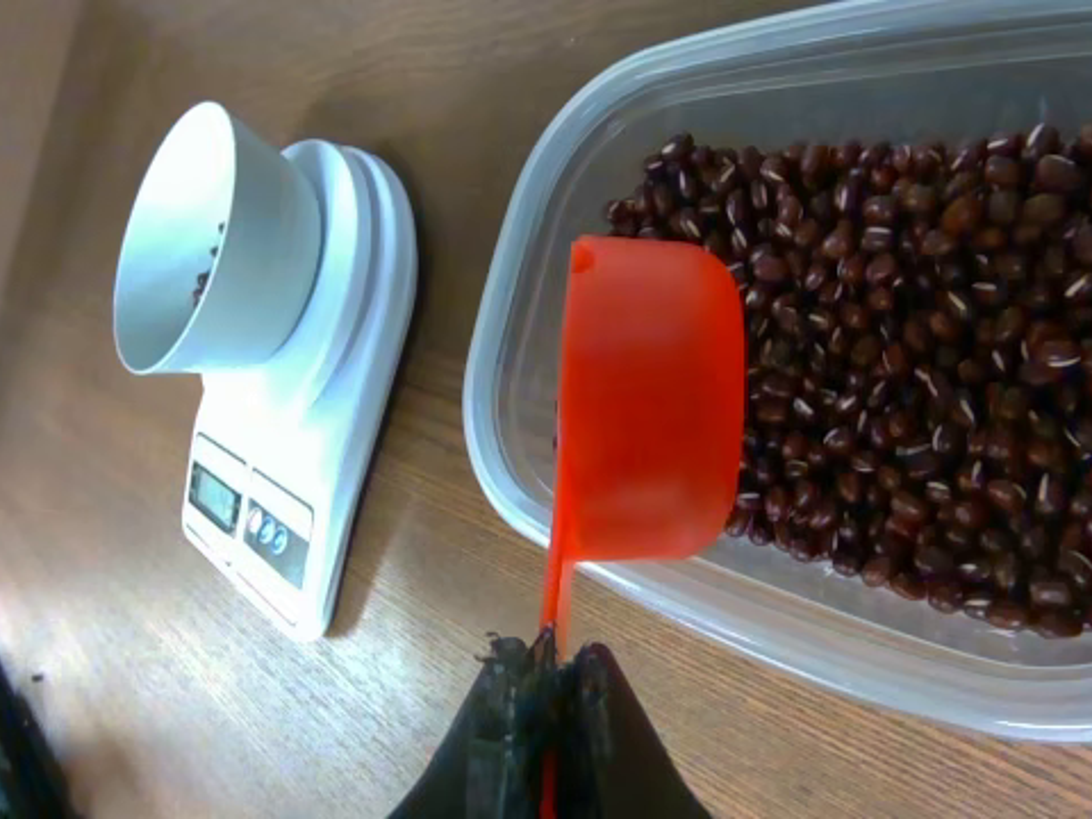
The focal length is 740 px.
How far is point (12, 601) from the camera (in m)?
0.67
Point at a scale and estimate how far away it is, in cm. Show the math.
Position in the image: (290, 412)
Opposite edges: (241, 593), (357, 150)
Span in pixels = sqrt((357 - 241)^2 + (593 - 150)^2) = 458 px
Physical span ≈ 21.9 cm
Distance from the camera = focal length * physical span / span in pixels = 740 * 21.9 / 458 = 35.4 cm
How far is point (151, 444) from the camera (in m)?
0.51
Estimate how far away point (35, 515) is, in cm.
66.8
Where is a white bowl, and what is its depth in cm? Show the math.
Position in the image: (230, 196)
Opposite edges: (190, 372), (251, 132)
Span in pixels = sqrt((251 - 190)^2 + (372 - 132)^2) = 248 px
Physical span ≈ 10.1 cm
Distance from the camera = focal length * physical span / span in pixels = 740 * 10.1 / 248 = 30.1 cm
